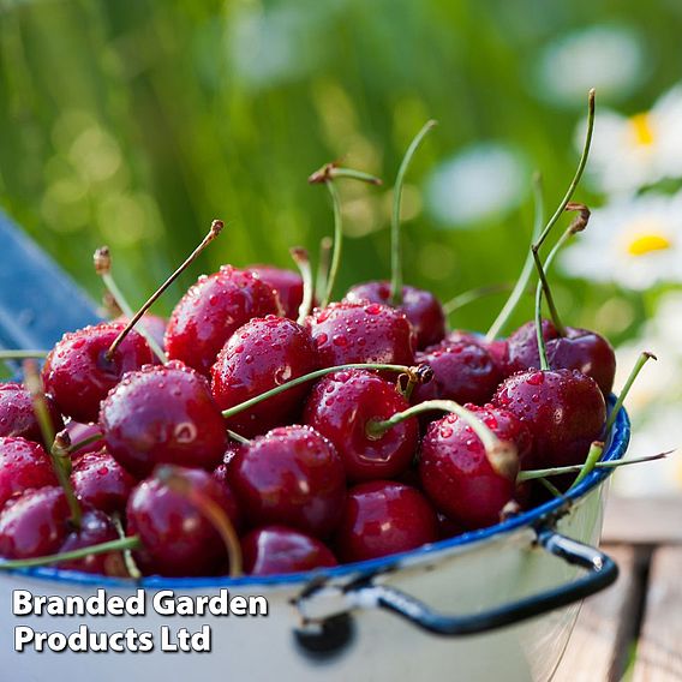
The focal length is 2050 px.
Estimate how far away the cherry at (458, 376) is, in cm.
46.2
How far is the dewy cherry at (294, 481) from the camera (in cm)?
41.0
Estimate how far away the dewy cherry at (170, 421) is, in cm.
41.2
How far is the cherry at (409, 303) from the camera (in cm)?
50.2
